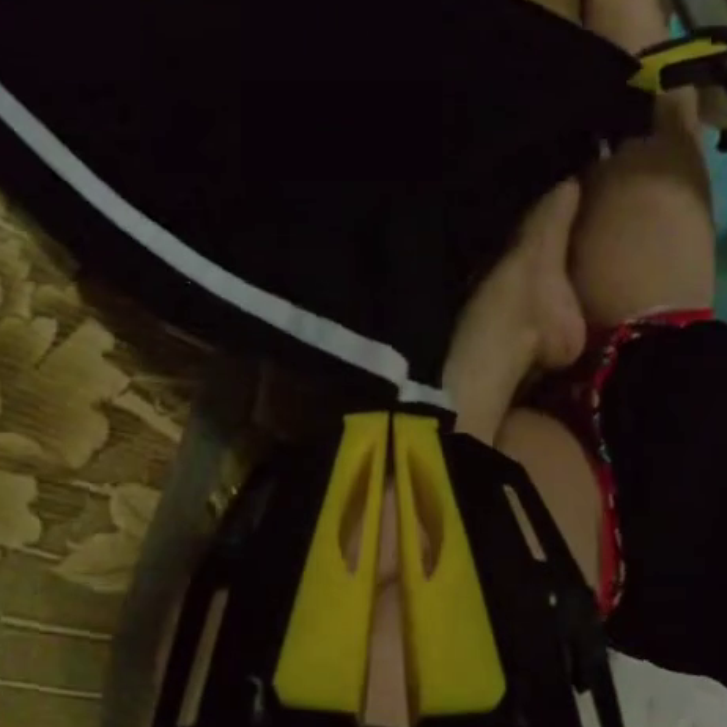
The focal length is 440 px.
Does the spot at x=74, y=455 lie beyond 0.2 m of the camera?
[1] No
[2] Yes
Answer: [2] Yes
